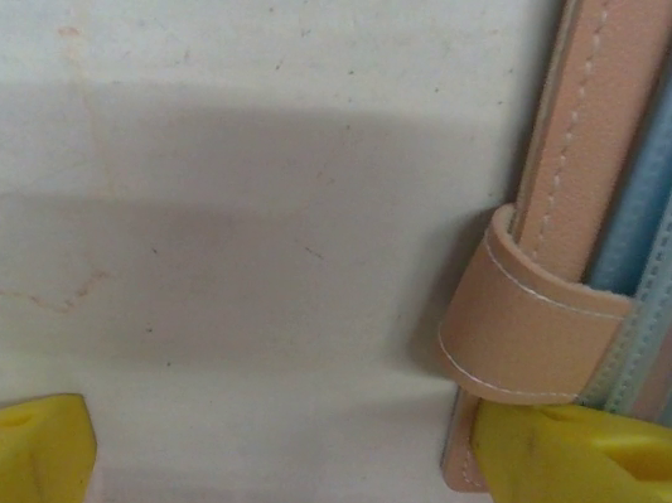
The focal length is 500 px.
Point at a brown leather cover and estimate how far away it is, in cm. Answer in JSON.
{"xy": [503, 361], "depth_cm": 6.3}
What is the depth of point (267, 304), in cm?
7.1
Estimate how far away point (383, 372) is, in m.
0.076
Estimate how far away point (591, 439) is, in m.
0.067
